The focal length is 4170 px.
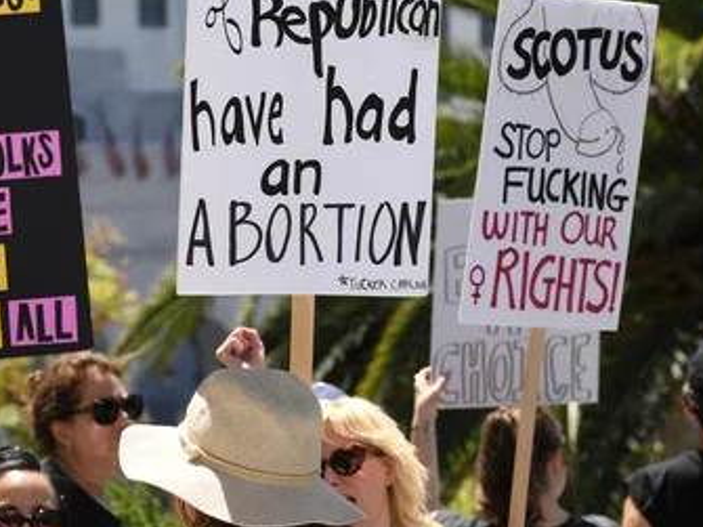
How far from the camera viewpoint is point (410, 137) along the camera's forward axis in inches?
410

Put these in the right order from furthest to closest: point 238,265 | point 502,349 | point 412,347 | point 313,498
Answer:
point 412,347 > point 502,349 > point 238,265 > point 313,498

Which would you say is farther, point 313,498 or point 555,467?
point 555,467

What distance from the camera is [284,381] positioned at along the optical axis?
757cm

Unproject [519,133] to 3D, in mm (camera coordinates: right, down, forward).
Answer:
(450, -349, 11167)

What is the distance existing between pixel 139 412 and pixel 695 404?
1.58m

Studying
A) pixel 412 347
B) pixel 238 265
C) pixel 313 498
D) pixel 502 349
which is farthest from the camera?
pixel 412 347

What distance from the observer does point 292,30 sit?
1045 centimetres

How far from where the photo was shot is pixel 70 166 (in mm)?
10607

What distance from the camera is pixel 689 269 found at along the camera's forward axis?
27852 millimetres

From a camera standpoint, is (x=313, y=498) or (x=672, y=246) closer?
(x=313, y=498)

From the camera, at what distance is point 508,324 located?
11.2 metres

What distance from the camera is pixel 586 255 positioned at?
11459 millimetres

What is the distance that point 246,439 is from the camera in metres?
7.48

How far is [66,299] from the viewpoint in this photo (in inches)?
416

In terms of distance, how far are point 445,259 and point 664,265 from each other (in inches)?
462

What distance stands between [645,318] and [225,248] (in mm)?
17419

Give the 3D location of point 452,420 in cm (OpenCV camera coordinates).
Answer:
(62, 97, 2576)

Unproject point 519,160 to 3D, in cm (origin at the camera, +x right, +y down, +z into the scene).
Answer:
(45, -28, 1117)

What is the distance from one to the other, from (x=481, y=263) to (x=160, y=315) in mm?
18981

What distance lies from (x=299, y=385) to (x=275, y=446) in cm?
19

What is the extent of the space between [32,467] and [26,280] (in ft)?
2.47

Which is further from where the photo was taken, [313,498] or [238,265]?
[238,265]
